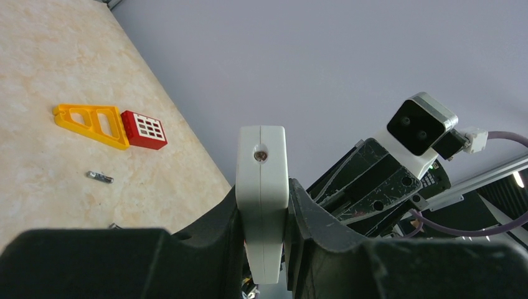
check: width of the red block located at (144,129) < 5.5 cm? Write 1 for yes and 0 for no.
0

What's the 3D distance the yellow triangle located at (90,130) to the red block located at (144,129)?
Roughly 11.3 cm.

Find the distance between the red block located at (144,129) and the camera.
Roughly 57.3 cm.

